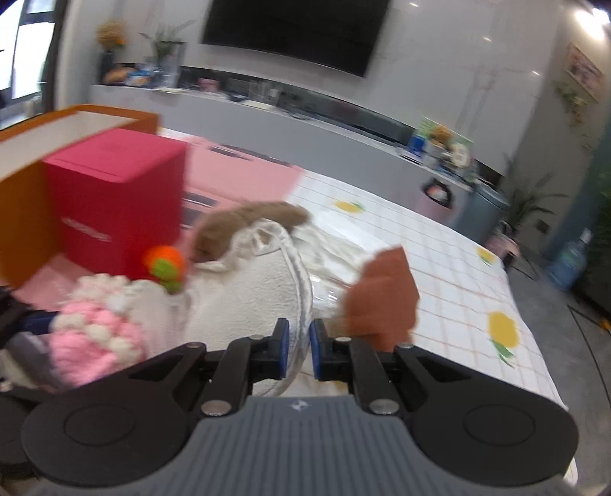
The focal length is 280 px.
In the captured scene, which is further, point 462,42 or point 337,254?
point 462,42

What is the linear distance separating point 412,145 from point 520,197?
2.892 feet

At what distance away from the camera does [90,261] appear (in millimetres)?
240

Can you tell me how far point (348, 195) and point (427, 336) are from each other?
33.8cm

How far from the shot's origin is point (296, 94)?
1.746 m

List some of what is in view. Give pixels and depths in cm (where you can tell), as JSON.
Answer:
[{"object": "checked sheet", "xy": [451, 275], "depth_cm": 44.2}, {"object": "rust-coloured cloth", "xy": [386, 301]}, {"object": "cream fleece drawstring bag", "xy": [244, 294]}]

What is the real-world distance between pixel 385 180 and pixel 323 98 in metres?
0.702

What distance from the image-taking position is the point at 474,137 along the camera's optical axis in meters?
1.597

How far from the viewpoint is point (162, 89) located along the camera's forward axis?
167.6cm

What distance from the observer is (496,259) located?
56.4 centimetres

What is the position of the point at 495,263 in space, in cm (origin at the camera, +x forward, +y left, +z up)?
(54.9, -44.4, -1.5)

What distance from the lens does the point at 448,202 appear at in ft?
4.383

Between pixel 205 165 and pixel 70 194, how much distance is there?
337mm

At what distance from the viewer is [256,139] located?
1.718 m

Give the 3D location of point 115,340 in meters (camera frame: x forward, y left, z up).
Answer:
(0.165, 0.130, -0.059)

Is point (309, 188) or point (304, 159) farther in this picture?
point (304, 159)

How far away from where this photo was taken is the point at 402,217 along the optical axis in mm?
563

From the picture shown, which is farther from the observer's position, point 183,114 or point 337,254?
point 183,114
